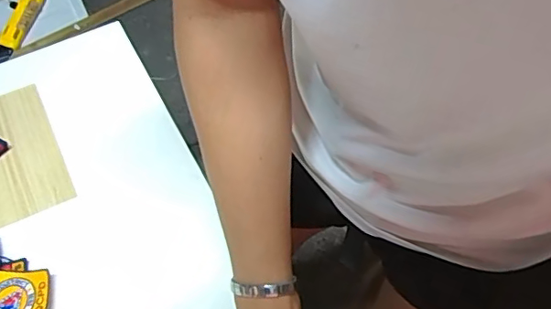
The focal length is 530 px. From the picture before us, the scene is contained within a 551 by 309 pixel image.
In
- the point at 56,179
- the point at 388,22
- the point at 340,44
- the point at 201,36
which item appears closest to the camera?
the point at 388,22

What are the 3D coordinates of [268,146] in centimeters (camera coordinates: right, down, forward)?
(-0.6, -0.6, 39.3)

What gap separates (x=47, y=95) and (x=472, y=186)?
540 millimetres

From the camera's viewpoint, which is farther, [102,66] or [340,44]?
[102,66]

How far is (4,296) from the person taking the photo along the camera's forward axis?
500 millimetres

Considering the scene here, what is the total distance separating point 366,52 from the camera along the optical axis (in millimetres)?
297

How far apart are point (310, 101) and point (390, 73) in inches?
6.35

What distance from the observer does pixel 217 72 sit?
375 mm

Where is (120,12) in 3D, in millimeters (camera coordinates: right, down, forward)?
(-230, -211, 773)

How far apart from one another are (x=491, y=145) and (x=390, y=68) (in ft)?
0.235

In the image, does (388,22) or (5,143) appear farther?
(5,143)

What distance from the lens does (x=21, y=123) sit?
641mm

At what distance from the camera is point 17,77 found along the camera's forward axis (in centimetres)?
69.4

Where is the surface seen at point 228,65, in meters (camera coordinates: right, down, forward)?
(-0.034, -0.063, 0.375)

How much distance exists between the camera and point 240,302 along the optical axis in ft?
1.398

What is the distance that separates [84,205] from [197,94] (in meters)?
0.285

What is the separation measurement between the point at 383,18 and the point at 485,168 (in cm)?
11.8

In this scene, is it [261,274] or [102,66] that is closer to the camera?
[261,274]

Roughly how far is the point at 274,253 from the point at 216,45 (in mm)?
159

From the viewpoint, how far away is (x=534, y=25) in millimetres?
234

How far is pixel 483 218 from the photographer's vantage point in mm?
397

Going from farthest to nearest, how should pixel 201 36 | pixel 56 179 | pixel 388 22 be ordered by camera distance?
pixel 56 179 > pixel 201 36 > pixel 388 22

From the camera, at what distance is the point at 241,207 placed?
0.395 m
